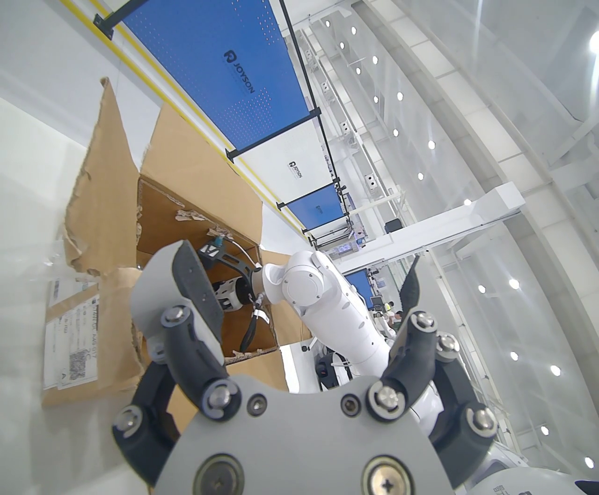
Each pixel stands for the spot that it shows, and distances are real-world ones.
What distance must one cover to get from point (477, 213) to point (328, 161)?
3623mm

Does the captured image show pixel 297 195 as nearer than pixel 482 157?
Yes

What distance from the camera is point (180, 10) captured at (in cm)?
134.0

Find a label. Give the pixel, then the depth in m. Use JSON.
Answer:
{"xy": [70, 337], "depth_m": 0.228}

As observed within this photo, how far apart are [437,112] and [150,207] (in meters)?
6.99

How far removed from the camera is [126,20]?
1303 millimetres

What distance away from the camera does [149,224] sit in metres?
0.36

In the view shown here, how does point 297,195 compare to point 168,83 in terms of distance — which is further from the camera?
point 297,195

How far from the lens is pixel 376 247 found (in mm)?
5444

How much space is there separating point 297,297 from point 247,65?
2.12 metres

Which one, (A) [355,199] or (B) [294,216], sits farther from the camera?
(A) [355,199]

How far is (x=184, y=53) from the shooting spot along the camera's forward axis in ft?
5.16

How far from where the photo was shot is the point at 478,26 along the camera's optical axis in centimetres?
391.4

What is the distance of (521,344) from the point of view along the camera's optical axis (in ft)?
15.82

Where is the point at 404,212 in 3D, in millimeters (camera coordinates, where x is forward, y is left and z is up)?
(6498, -2890, 1018)

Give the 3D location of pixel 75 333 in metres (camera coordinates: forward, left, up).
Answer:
(0.227, 0.251, -0.093)

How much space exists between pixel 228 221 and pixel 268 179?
9.351 ft

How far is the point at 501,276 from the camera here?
197.93 inches
